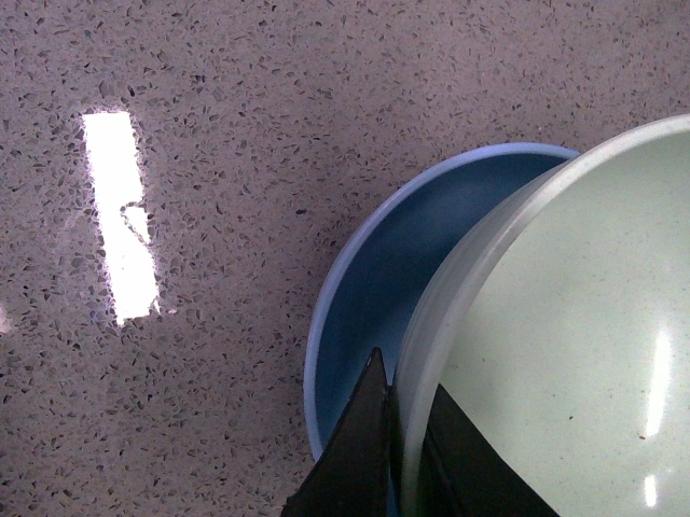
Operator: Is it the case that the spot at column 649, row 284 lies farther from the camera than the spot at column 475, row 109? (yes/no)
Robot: No.
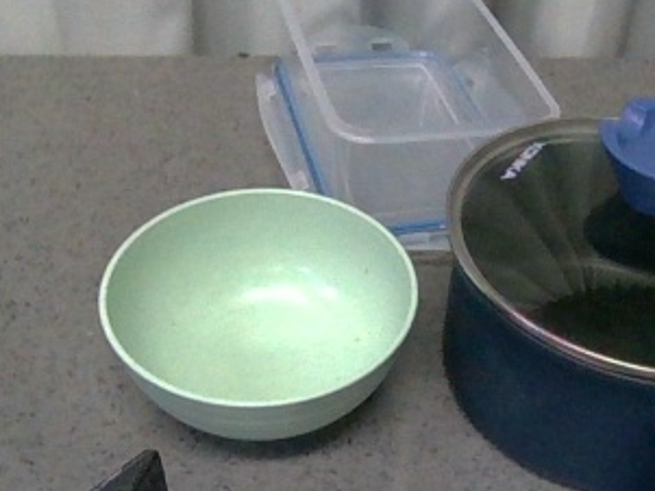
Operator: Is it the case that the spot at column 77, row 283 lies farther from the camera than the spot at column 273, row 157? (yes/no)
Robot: No.
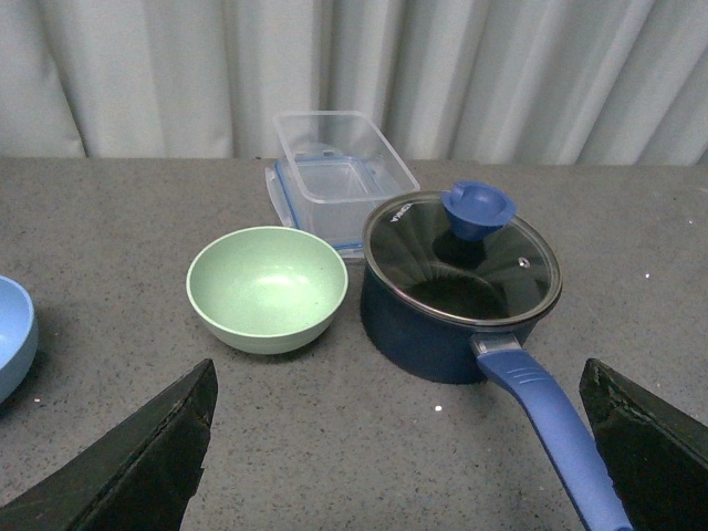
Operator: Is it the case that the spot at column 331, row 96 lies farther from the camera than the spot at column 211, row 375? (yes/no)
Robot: Yes.
